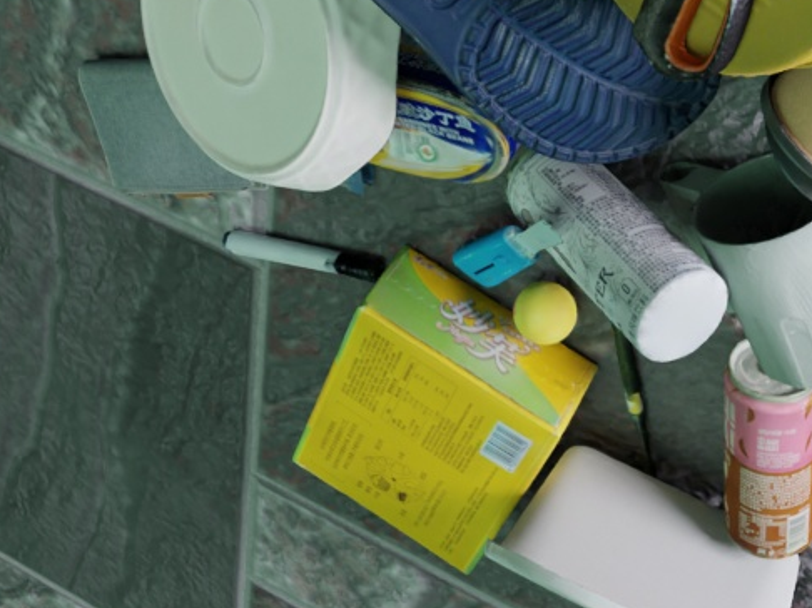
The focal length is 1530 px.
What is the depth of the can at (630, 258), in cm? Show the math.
Edge pixels: (522, 159), (705, 342)
Real size ≈ 14.4 cm
Size in the image = sqrt((705 - 522)^2 + (342 - 159)^2) = 259 px
Depth = focal length * real size / size in the image = 1530 * 14.4 / 259 = 85.1 cm
